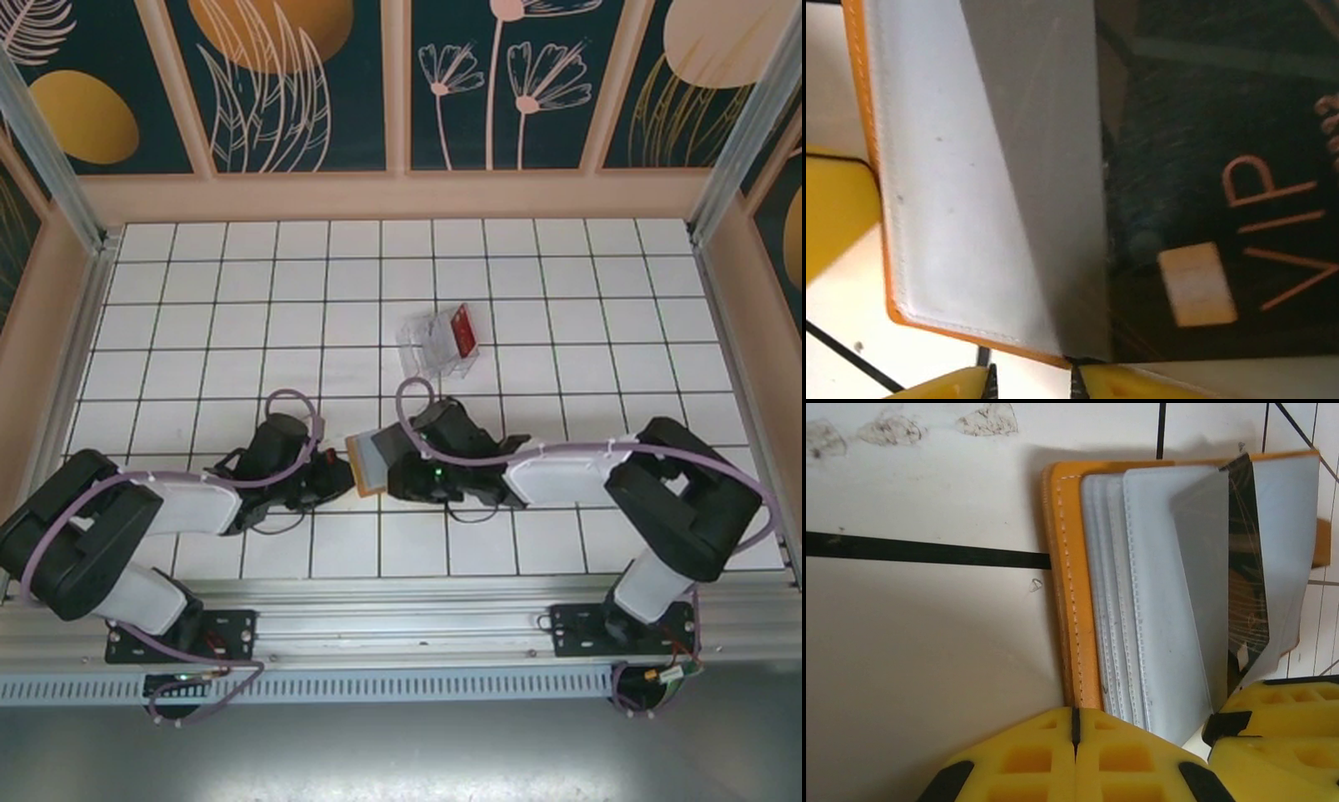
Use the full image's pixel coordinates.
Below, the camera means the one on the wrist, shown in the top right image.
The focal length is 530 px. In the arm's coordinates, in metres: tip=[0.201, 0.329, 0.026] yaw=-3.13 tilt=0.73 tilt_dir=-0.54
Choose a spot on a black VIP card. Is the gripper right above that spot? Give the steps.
Black VIP card: at (1262, 115)
Spot straight below the gripper: (1070, 369)
Gap right in the image ≈ 0.035 m
Gap up in the image ≈ 0.048 m
Image right, in the arm's axes = (cos(yaw), sin(yaw)) = (cos(-3.13), sin(-3.13)) = (-1.000, -0.012)
Image up, in the arm's axes = (-sin(yaw), cos(yaw)) = (0.012, -1.000)
Move = gap right × image right + gap up × image up = 0.035 × (-1.000, -0.012) + 0.048 × (0.012, -1.000) = (-0.034, -0.048) m
New position = tip + move = (0.201, 0.329) + (-0.034, -0.048) = (0.167, 0.281) m
Length of the move = √((-0.034)² + (-0.048)²) = 0.059 m
Lined up (within 0.02 m)? 0.059 ≥ 0.02, so no
